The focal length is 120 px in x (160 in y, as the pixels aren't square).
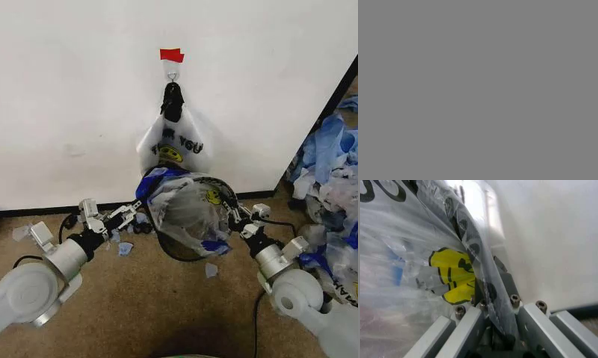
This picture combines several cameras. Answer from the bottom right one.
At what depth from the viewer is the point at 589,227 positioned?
29.1 centimetres

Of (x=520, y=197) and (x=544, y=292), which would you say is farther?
(x=544, y=292)

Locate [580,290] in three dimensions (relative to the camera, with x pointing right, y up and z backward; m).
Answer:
(0.317, -0.048, -0.368)

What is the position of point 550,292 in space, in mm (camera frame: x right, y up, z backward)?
(239, -56, -395)

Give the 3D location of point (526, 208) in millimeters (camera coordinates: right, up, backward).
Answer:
(123, 118, -303)

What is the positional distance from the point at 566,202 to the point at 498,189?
161 mm

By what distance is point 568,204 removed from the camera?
0.280 meters

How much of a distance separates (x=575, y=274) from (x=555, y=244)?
0.333 feet

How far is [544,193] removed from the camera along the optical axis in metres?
0.281

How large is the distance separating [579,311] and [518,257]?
254mm

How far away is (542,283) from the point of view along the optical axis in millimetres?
387

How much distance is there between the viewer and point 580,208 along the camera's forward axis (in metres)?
0.278

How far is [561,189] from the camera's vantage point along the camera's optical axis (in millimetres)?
271

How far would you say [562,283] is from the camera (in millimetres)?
371

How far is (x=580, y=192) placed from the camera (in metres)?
0.266

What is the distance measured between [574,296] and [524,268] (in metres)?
0.173

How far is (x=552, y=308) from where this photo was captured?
0.420 meters

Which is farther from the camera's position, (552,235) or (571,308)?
(571,308)

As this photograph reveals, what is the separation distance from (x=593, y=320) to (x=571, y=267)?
0.168m

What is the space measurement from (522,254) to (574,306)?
0.750 feet

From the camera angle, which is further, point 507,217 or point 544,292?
point 544,292
